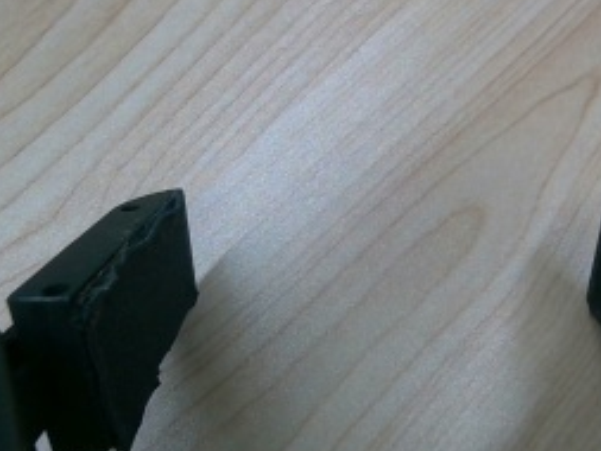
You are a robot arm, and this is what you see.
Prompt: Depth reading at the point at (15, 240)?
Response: 0.114m

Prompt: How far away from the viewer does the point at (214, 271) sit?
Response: 0.107m

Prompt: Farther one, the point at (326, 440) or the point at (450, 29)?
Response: the point at (450, 29)

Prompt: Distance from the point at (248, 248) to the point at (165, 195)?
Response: 0.023m

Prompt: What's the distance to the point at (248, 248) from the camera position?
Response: 0.108m

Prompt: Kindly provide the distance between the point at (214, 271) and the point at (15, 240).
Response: 0.043m

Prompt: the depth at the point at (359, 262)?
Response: 0.104m

